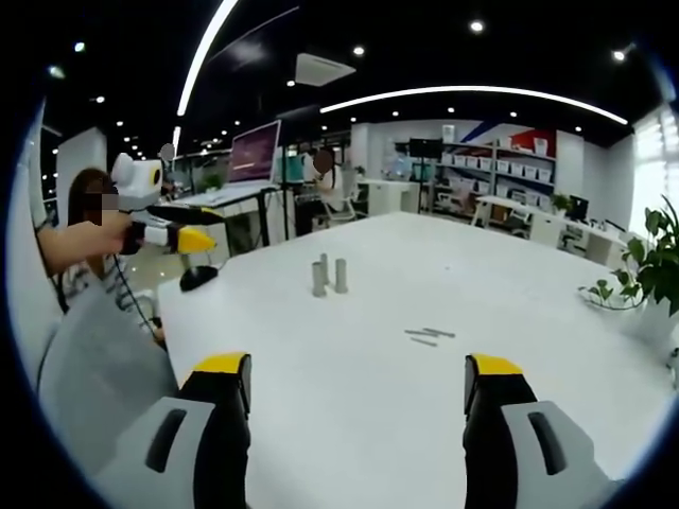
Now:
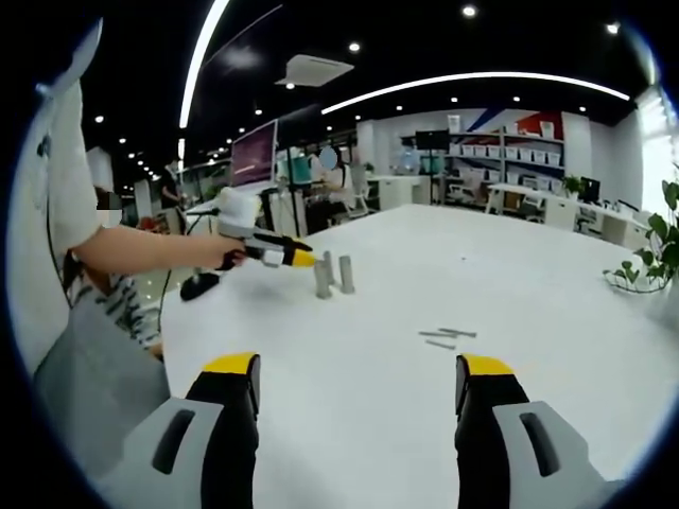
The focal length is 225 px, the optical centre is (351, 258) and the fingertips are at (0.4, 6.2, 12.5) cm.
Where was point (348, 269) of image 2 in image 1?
[343, 271]
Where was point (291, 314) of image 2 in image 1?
[286, 310]
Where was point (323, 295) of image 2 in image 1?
[318, 293]
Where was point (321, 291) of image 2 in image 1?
[317, 290]
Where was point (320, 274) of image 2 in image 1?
[317, 274]
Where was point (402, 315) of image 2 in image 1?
[391, 315]
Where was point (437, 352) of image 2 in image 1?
[421, 349]
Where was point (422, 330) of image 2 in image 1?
[408, 328]
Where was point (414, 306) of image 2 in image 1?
[401, 309]
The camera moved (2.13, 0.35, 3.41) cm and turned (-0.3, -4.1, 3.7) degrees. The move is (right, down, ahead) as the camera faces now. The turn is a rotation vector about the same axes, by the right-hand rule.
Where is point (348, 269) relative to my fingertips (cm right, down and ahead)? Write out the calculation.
In image 1: (343, 271)
Lens distortion: small
Without the rotation = (343, 271) rotated by (0.3, 4.1, -3.7) degrees = (360, 270)
Parallax in x = 360 − 348 = 12 px
Pixels from centre = 360 − 351 = 9 px
Depth = (focal length × move right − pixels from centre × move ahead) / parallax = (225 × 2.13 − 9 × 3.41) / 12 = (479.25 − 30.69) / 12 = 448.56 / 12 = 37.4 cm
Right of the camera = (x − centre x) × depth / focal length = (348 − 351) × 37.4 / 225 = -0.5 cm
Down from the camera = (y − centre y) × depth / focal length = (269 − 258) × 37.4 / 225 = 1.8 cm
Offset = (right, down, depth) − fingertips = (-0.5, 1.8, 37.4) − (0.4, 6.2, 12.5) = (-0.9, -4.4, 24.9) cm
Is that point where the fingertips would close? no
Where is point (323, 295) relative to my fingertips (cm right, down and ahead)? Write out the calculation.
In image 1: (318, 293)
Lens distortion: small
Without the rotation = (318, 293) rotated by (0.3, 4.1, -3.7) degrees = (337, 293)
Parallax in x = 337 − 323 = 14 px
Pixels from centre = 337 − 351 = -14 px
Depth = (focal length × move right − pixels from centre × move ahead) / parallax = (225 × 2.13 − (-14) × 3.41) / 14 = (479.25 − (-47.74)) / 14 = 526.99 / 14 = 37.6 cm
Right of the camera ≈ -4.8 cm
Down from the camera ≈ 6.3 cm
Offset = (right, down, depth) − fingertips = (-4.8, 6.3, 37.6) − (0.4, 6.2, 12.5) = (-5.2, 0.1, 25.1) cm
Is that point where the fingertips would close? no
